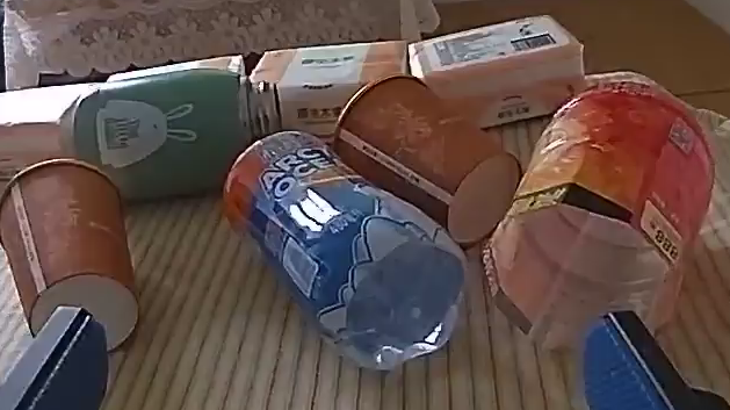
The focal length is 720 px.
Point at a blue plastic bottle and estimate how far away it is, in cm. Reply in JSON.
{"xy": [352, 249], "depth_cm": 26.9}
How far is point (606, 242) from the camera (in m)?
0.243
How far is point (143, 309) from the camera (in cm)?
34.7
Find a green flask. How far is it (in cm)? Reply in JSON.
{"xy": [160, 136], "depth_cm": 41.0}
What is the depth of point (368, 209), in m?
0.281
